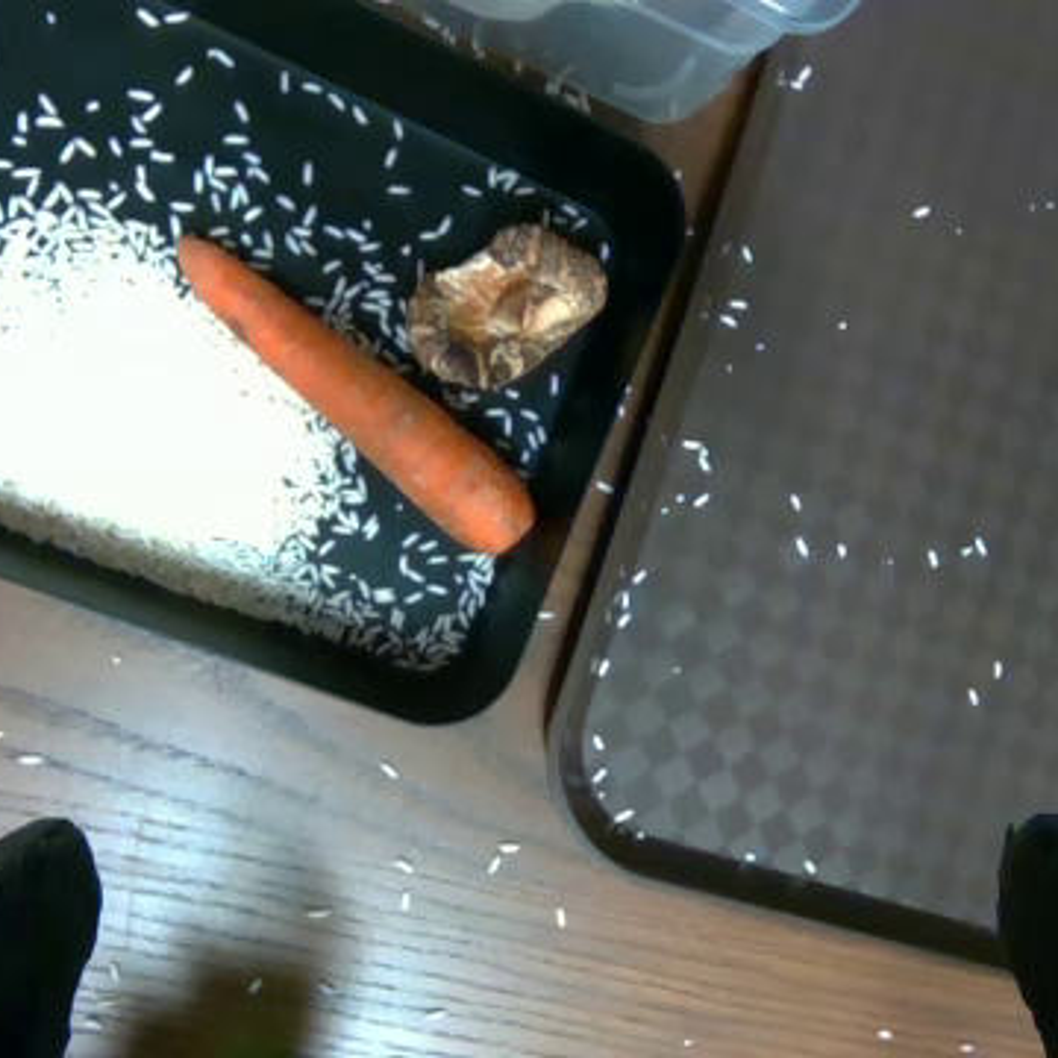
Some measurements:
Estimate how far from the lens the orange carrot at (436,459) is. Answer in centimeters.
28.8 cm
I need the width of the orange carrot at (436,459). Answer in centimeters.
2.2 cm
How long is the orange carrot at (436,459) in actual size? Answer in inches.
5.2 in
